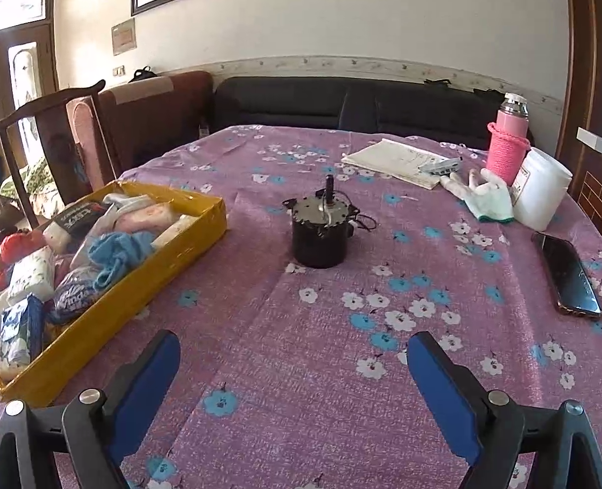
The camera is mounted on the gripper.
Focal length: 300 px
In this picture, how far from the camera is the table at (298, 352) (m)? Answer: 0.224
